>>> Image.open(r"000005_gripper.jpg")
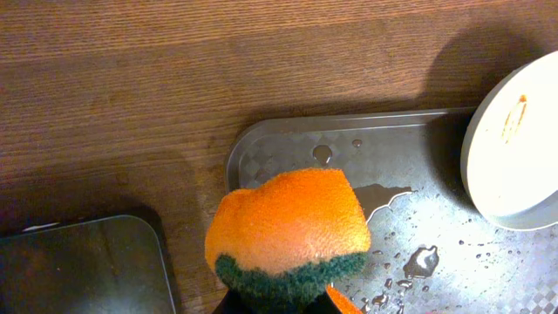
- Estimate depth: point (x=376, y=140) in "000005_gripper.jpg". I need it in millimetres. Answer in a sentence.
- Point (x=376, y=140) in "000005_gripper.jpg" has a depth from the camera of 289 millimeters.
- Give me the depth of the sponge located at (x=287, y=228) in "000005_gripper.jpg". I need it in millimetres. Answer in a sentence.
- The camera sees the sponge located at (x=287, y=228) in "000005_gripper.jpg" at a depth of 70 millimeters.
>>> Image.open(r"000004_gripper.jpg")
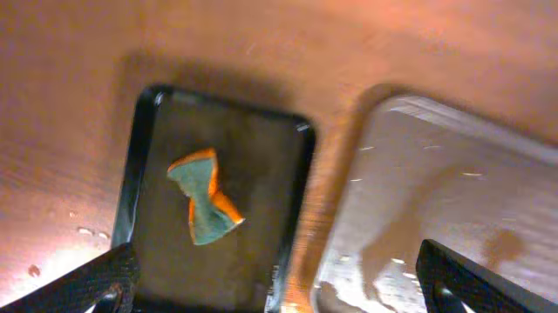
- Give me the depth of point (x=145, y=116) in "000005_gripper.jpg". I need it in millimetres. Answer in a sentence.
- The scene depth at point (x=145, y=116) in "000005_gripper.jpg" is 255 millimeters.
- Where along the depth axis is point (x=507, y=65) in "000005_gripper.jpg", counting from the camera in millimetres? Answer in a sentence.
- Point (x=507, y=65) in "000005_gripper.jpg" sits 302 millimeters from the camera.
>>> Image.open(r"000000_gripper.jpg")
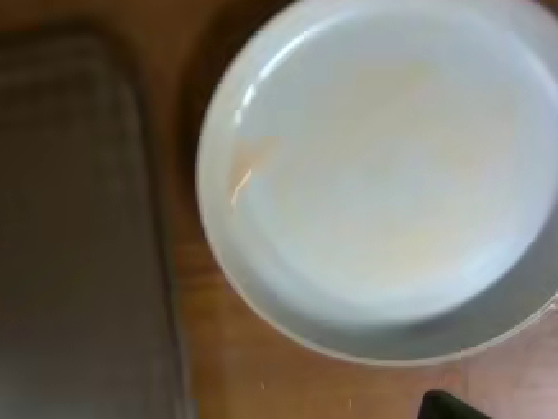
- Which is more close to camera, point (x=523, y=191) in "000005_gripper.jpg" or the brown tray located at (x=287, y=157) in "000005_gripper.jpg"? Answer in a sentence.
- Of point (x=523, y=191) in "000005_gripper.jpg" and the brown tray located at (x=287, y=157) in "000005_gripper.jpg", the shallower in depth is the brown tray located at (x=287, y=157) in "000005_gripper.jpg".
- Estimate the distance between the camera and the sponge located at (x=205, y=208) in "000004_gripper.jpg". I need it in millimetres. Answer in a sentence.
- Relative to the camera, the sponge located at (x=205, y=208) in "000004_gripper.jpg" sits at a depth of 301 millimeters.
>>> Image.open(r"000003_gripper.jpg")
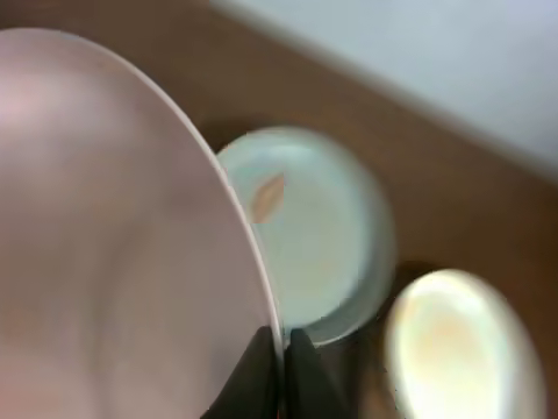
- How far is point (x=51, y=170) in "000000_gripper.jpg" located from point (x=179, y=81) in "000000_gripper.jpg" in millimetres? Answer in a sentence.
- The distance of point (x=51, y=170) in "000000_gripper.jpg" from point (x=179, y=81) in "000000_gripper.jpg" is about 99 millimeters.
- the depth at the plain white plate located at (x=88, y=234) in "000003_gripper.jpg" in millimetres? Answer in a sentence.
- The plain white plate located at (x=88, y=234) in "000003_gripper.jpg" is at a depth of 136 millimeters.
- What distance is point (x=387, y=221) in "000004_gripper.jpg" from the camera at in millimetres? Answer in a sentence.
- The z-distance from the camera to point (x=387, y=221) in "000004_gripper.jpg" is 360 millimeters.
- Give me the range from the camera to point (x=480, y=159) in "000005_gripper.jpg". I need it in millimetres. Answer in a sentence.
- Relative to the camera, point (x=480, y=159) in "000005_gripper.jpg" sits at a depth of 306 millimeters.
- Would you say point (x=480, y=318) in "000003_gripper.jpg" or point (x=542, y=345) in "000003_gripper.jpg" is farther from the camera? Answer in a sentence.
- Between point (x=480, y=318) in "000003_gripper.jpg" and point (x=542, y=345) in "000003_gripper.jpg", the greater distance from the camera belongs to point (x=542, y=345) in "000003_gripper.jpg".
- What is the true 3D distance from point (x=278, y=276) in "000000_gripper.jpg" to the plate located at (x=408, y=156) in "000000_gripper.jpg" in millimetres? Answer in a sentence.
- The distance of point (x=278, y=276) in "000000_gripper.jpg" from the plate located at (x=408, y=156) in "000000_gripper.jpg" is about 91 millimeters.
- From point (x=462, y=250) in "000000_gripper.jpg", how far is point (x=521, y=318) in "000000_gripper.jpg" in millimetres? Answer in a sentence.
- The segment joining point (x=462, y=250) in "000000_gripper.jpg" and point (x=521, y=318) in "000000_gripper.jpg" has a length of 41 millimeters.
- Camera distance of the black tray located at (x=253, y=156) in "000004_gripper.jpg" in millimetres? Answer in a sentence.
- The z-distance from the camera to the black tray located at (x=253, y=156) in "000004_gripper.jpg" is 332 millimeters.
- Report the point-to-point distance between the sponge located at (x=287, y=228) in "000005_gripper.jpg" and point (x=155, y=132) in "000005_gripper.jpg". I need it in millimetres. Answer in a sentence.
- The 3D distance between the sponge located at (x=287, y=228) in "000005_gripper.jpg" and point (x=155, y=132) in "000005_gripper.jpg" comes to 224 millimeters.
